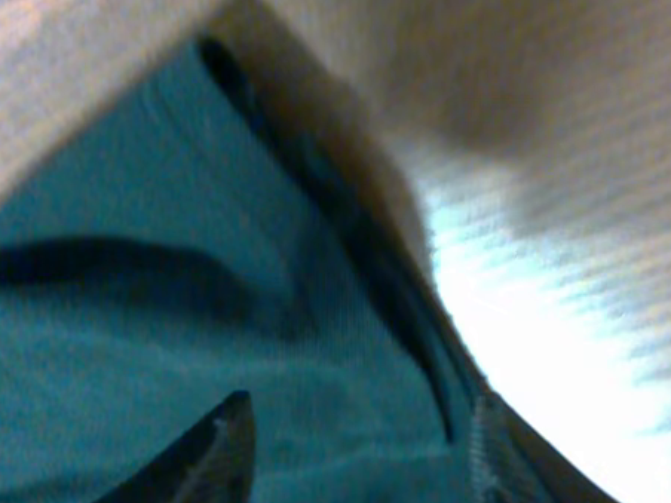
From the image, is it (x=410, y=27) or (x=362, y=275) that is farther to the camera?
(x=362, y=275)

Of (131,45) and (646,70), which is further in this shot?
(131,45)

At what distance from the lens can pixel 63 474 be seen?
19.7 cm

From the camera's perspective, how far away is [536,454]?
7.0cm

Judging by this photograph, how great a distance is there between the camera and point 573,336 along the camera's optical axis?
5.10 inches

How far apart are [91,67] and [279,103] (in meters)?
0.06

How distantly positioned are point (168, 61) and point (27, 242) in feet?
0.25

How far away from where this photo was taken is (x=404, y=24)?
0.367ft

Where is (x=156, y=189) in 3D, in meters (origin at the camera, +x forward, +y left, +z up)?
(0.138, 0.050, 0.018)

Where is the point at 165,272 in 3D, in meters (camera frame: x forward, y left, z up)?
(0.148, 0.051, -0.006)

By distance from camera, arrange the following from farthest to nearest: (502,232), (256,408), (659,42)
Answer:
(256,408) → (502,232) → (659,42)

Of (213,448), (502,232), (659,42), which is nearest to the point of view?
(213,448)

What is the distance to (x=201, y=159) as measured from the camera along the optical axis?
132 mm

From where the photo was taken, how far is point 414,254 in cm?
13.3

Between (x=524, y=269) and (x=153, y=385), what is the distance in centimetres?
12.3

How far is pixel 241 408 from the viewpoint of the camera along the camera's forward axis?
89mm

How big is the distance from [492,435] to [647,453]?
94 millimetres

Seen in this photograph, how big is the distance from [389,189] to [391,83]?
0.087ft

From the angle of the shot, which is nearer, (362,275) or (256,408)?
(362,275)

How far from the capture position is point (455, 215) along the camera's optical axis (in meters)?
0.13

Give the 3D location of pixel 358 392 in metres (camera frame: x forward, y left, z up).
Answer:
(0.143, -0.007, -0.042)

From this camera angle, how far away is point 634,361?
128 millimetres

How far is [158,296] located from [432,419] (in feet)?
0.30
